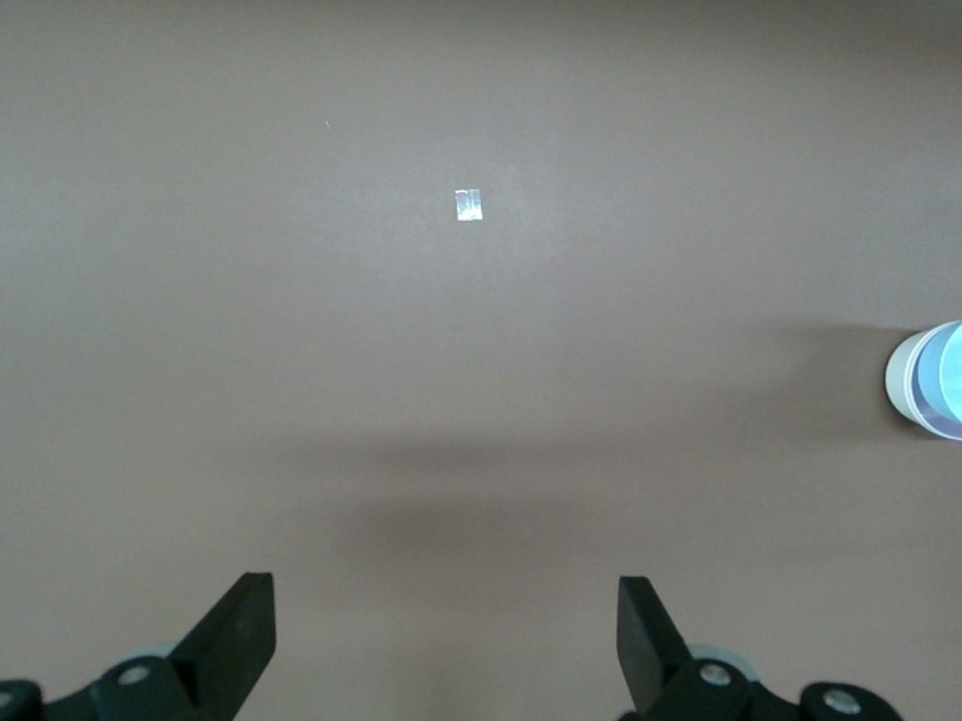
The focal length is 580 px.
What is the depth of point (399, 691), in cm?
63.8
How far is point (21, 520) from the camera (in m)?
0.607
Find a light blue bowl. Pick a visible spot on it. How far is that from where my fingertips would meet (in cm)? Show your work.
Where the fingertips would meet: at (449, 587), depth ≈ 16.4 cm
Light blue bowl: at (940, 361), depth ≈ 54.5 cm
Ahead = object depth - fingertip depth = 54.5 - 16.4 = 38.1 cm
Right of the fingertips ≈ 44.0 cm
Down from the fingertips ≈ -6.8 cm
Total distance = √(ahead² + right² + down²) = √(38.1² + 44.0² + (-6.8)²) = 58.6 cm
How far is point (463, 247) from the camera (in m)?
0.591
